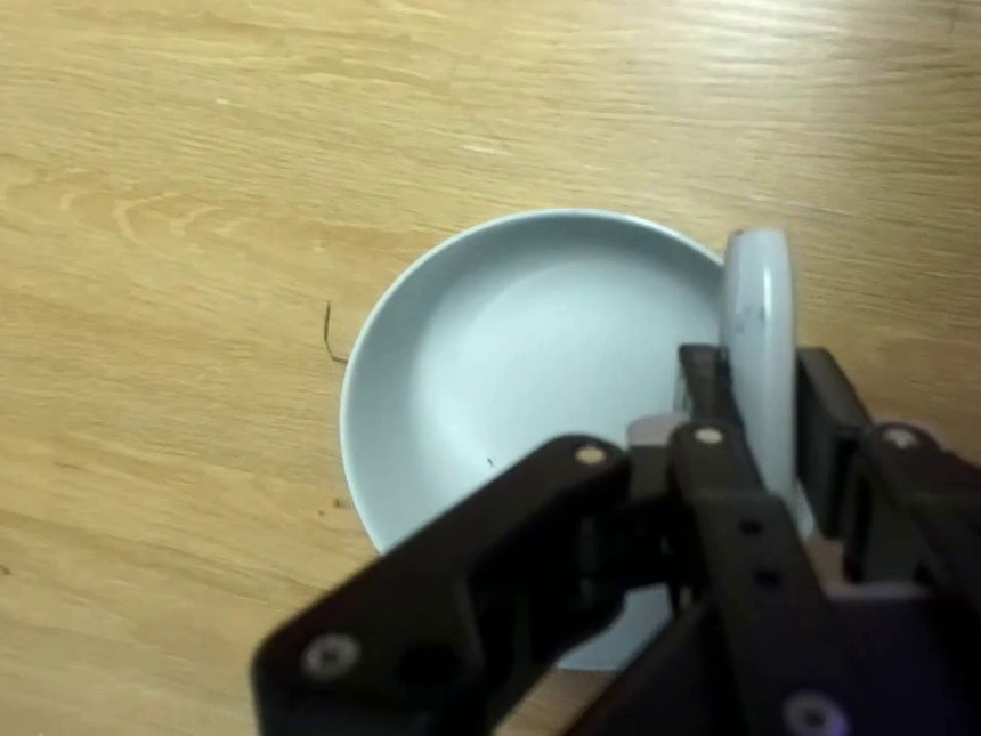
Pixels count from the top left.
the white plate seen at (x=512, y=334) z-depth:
0.362 m
